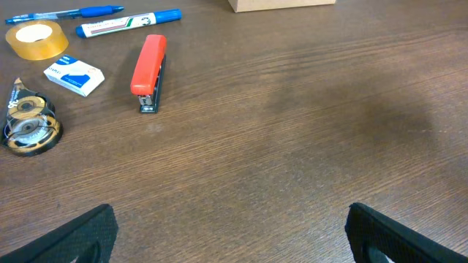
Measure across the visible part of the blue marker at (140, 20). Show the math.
Actual size ≈ 13.9 cm
Endpoints: (76, 32), (181, 14)
Size in the image = sqrt((181 - 76)^2 + (32 - 14)^2) = 107 px
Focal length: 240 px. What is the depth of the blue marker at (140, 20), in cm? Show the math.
Distance = focal length * actual size / size in the image = 240 * 13.9 / 107 = 31.2 cm
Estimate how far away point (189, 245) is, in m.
0.182
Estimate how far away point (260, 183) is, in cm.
21.7
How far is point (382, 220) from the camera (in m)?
0.076
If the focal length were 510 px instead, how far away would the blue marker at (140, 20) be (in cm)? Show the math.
Distance = focal length * actual size / size in the image = 510 * 13.9 / 107 = 66.3 cm
